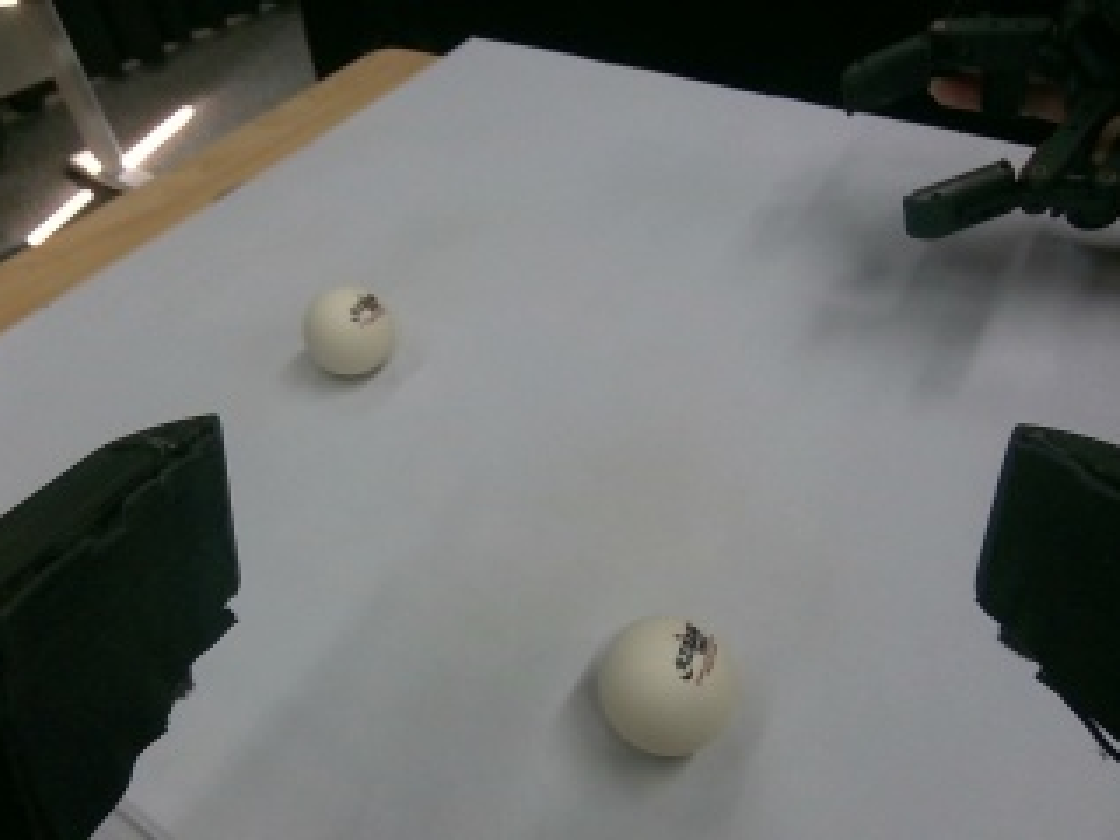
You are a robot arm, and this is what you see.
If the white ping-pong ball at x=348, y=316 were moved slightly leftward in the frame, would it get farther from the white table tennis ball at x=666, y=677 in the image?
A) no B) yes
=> B
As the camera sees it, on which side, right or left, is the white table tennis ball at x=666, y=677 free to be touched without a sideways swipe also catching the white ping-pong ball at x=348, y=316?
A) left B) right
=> B
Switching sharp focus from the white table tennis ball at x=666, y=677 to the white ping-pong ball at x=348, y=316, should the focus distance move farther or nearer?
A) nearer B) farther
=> B
